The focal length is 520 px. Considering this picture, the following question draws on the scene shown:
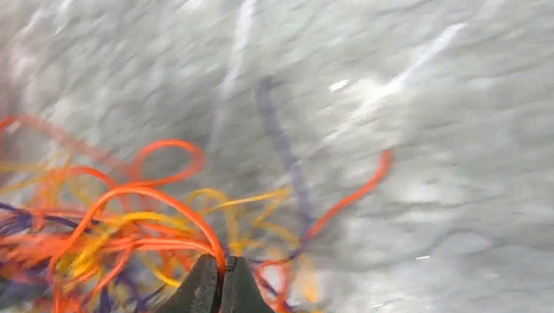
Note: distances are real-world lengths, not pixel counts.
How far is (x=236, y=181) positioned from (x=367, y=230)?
62mm

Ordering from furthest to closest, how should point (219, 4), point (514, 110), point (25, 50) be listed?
1. point (25, 50)
2. point (219, 4)
3. point (514, 110)

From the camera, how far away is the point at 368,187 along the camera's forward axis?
20.3 centimetres

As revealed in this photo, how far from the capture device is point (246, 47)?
224 millimetres

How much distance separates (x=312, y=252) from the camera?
21.6 cm

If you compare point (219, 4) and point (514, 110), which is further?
point (219, 4)

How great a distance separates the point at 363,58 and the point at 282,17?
39mm

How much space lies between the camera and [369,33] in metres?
0.199

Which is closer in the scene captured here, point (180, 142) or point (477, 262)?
point (477, 262)

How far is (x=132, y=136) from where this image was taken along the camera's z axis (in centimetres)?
25.6

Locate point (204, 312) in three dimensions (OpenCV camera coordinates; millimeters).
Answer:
(-14, 29, 94)

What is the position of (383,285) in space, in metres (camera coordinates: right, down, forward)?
(0.042, 0.051, 0.203)

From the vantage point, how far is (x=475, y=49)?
0.602 ft

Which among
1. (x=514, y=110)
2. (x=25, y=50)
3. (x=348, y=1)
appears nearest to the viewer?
(x=514, y=110)

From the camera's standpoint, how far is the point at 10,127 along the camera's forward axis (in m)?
0.300

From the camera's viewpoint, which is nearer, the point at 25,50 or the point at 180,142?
the point at 180,142

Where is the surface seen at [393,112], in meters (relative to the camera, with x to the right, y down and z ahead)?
(0.043, -0.016, 0.197)

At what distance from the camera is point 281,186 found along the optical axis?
22.0 cm

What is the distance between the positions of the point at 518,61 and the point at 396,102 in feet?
0.137

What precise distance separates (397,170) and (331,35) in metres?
0.058

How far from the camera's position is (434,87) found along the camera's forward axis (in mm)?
190

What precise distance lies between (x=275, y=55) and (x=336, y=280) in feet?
0.315

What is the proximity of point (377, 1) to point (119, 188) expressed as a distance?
152mm
